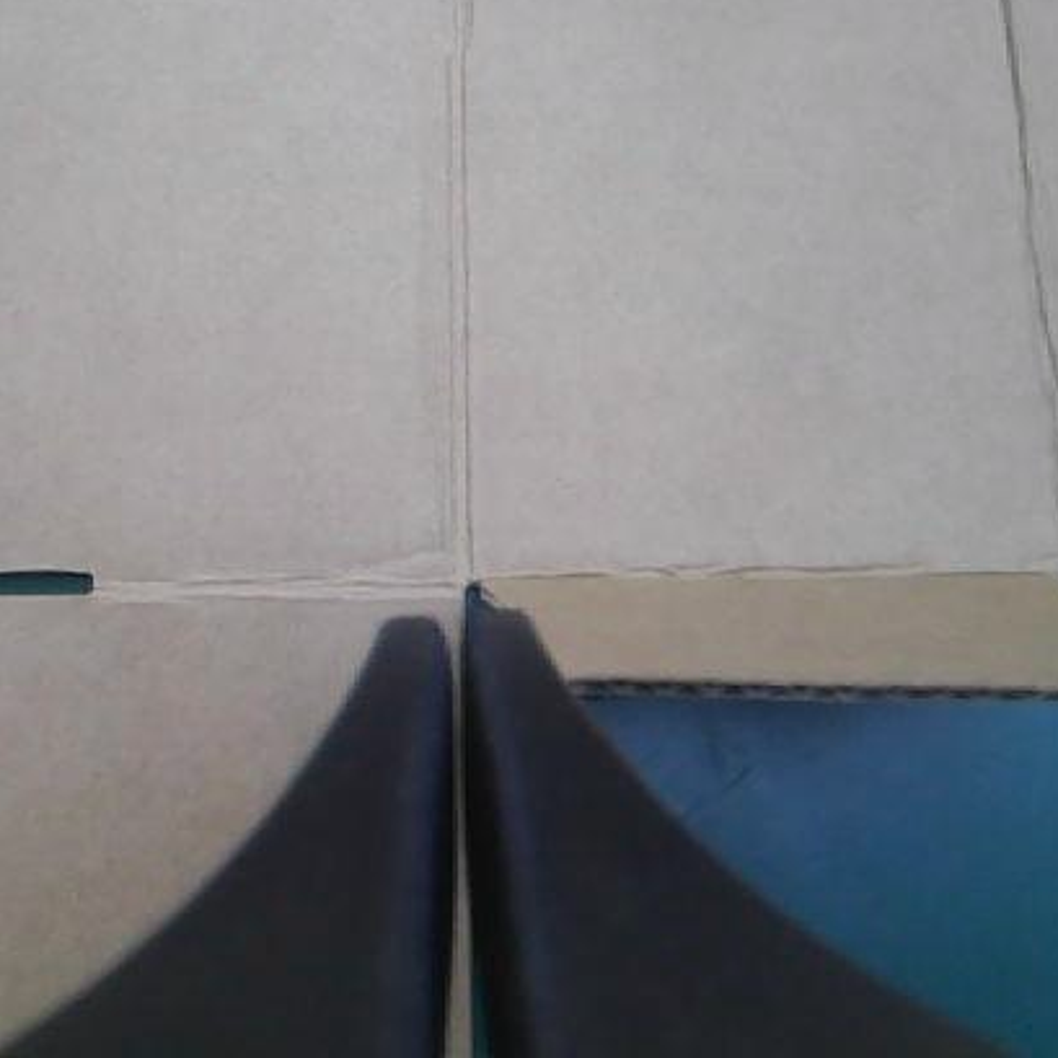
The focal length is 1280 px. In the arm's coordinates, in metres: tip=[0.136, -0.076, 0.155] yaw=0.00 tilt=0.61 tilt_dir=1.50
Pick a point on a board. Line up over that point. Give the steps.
Board: pixel (146, 205)
Where the gripper would land: (424, 705)
Gap right in the image ≈ -0.051 m
Gap up in the image ≈ 0.093 m
Image right, in the arm's axes = (cos(yaw), sin(yaw)) = (cos(0.00), sin(0.00)) = (1.000, 0.000)
Image up, in the arm's axes = (-sin(yaw), cos(yaw)) = (0.000, 1.000)
Move = gap right × image right + gap up × image up = -0.051 × (1.000, 0.000) + 0.093 × (0.000, 1.000) = (-0.051, 0.093) m
New position = tip + move = (0.136, -0.076) + (-0.051, 0.093) = (0.085, 0.017) m
Distance to move = √((-0.051)² + 0.093²) = 0.106 m
Lined up before the move (within 0.02 m)? 0.106 ≥ 0.02, so no
